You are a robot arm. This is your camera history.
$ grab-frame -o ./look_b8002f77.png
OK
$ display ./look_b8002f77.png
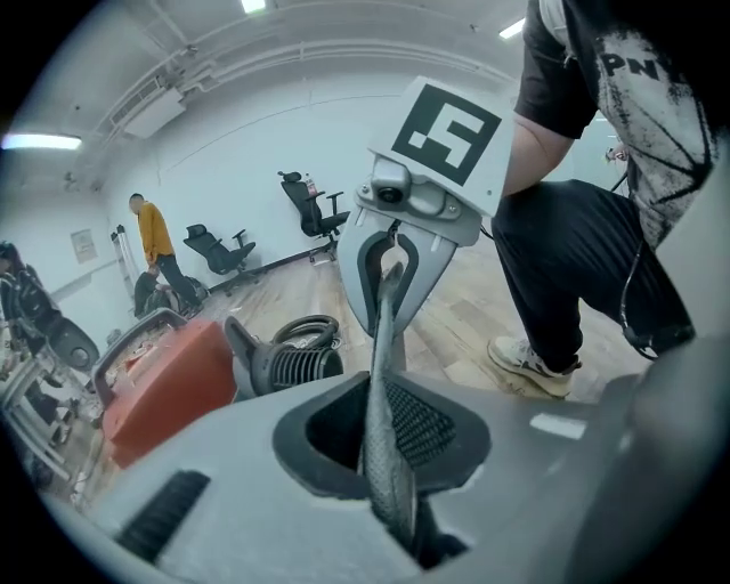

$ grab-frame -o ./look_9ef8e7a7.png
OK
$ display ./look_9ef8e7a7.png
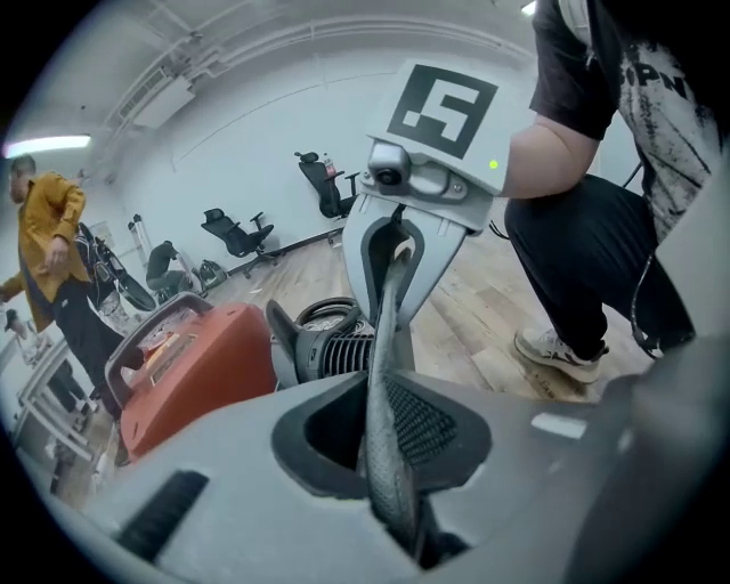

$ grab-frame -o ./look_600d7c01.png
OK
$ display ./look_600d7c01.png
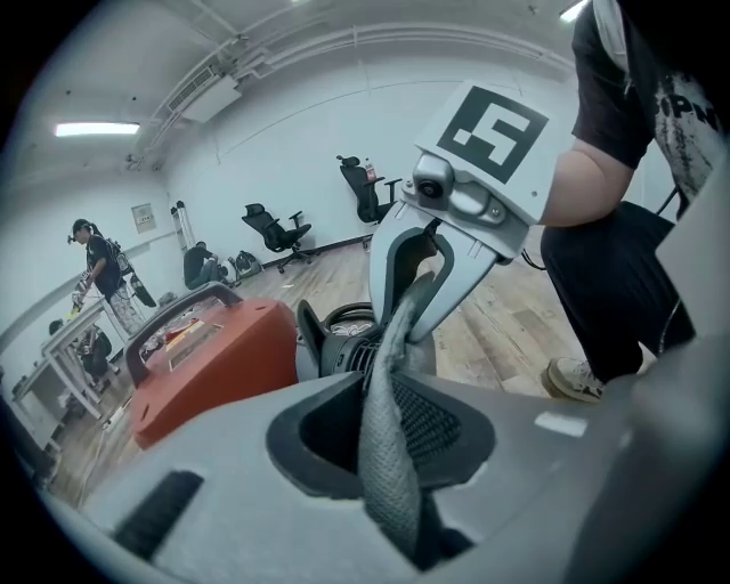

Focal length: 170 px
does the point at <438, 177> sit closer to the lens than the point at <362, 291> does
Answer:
Yes
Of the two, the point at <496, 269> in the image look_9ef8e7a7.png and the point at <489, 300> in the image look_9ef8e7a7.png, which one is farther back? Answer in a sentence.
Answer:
The point at <496, 269> in the image look_9ef8e7a7.png is the more distant one.
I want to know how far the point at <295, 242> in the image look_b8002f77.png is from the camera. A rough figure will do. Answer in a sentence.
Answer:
The depth is 234 cm.
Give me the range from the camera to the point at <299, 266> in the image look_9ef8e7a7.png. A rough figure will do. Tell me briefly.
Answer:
About 166 cm from the camera.
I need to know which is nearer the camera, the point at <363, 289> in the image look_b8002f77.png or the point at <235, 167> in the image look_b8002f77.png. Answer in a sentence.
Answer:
That's the point at <363, 289> in the image look_b8002f77.png.
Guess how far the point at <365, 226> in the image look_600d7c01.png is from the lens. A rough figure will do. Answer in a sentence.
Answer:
I'd say 242 cm.
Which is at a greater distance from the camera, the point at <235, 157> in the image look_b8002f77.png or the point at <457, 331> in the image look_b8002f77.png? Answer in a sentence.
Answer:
I'd go with the point at <235, 157> in the image look_b8002f77.png.
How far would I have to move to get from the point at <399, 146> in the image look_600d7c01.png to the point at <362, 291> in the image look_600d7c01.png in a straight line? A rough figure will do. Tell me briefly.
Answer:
Straight line: 213 cm.
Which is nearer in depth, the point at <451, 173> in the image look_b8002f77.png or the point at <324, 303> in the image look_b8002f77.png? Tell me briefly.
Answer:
Looks like the point at <451, 173> in the image look_b8002f77.png.
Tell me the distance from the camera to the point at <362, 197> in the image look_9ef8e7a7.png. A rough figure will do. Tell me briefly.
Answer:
Approximately 14 cm.
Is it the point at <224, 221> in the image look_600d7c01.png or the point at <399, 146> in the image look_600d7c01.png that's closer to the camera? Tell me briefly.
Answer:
the point at <399, 146> in the image look_600d7c01.png
